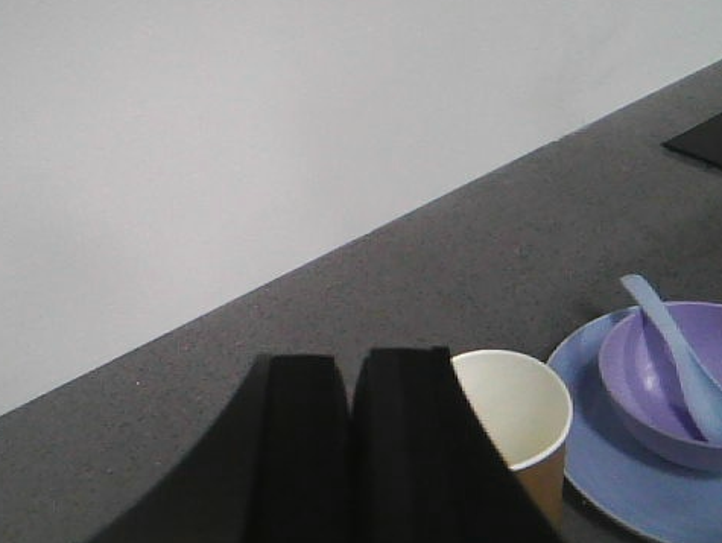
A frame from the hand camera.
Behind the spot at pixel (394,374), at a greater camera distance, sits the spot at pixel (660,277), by fifty-nine centimetres.
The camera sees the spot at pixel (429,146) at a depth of eighty-four centimetres.
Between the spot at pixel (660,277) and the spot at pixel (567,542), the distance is twenty-nine centimetres.
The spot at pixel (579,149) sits ninety centimetres from the camera.
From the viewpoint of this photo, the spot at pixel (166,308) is seventy-six centimetres away.
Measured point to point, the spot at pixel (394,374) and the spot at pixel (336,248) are seventy-three centimetres apart.
